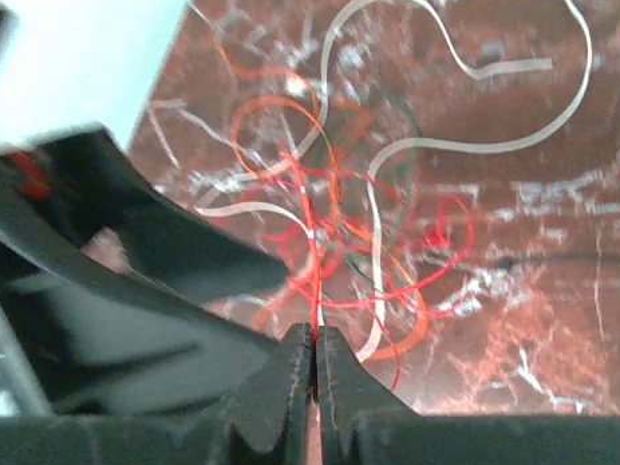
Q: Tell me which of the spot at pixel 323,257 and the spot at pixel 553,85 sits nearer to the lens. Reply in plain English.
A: Closer: the spot at pixel 553,85
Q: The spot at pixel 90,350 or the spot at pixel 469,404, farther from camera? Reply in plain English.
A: It's the spot at pixel 469,404.
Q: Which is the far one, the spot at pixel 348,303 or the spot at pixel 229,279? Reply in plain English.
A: The spot at pixel 348,303 is the more distant one.
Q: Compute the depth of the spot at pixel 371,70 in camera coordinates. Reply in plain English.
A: The depth is 44.0 centimeters.
